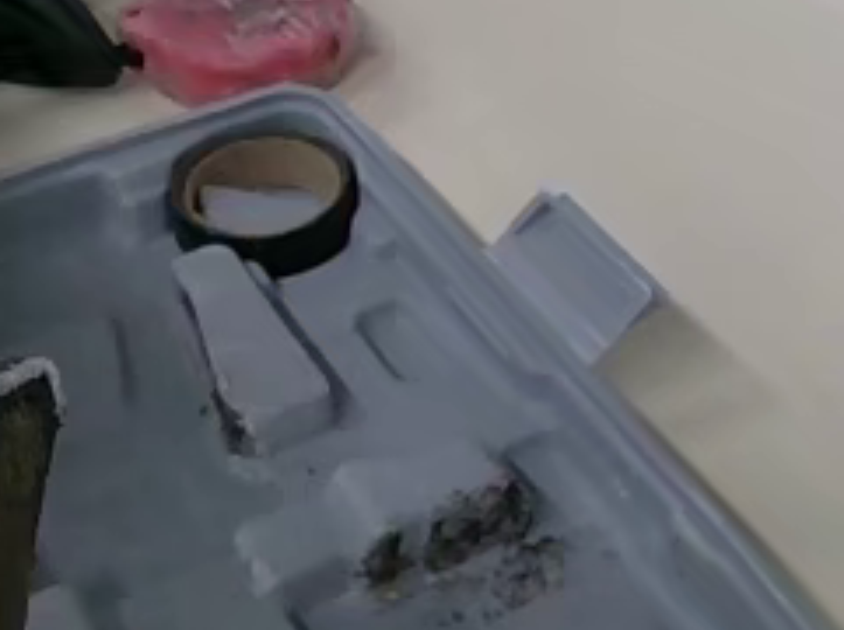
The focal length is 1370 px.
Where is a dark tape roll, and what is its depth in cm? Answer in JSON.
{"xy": [306, 162], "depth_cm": 32.0}
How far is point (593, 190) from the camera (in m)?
0.317
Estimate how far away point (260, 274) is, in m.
0.292
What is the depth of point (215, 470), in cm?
25.6
